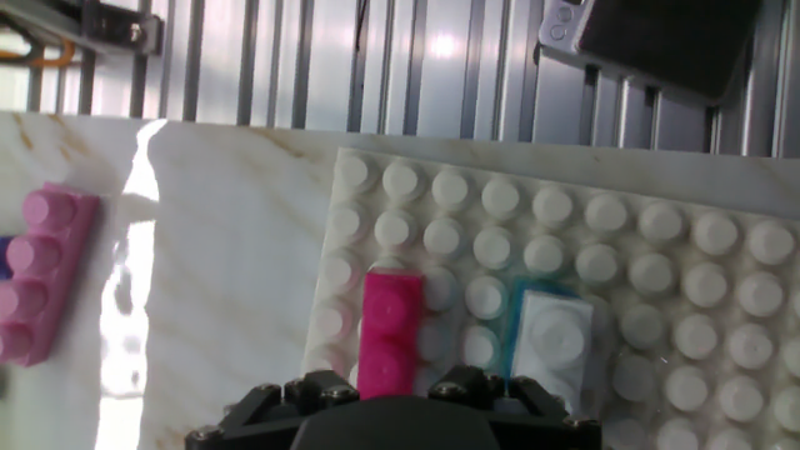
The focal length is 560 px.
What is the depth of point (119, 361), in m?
0.41
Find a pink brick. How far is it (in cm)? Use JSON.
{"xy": [43, 255], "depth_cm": 38.0}
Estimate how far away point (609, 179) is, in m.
0.38
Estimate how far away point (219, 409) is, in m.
0.40
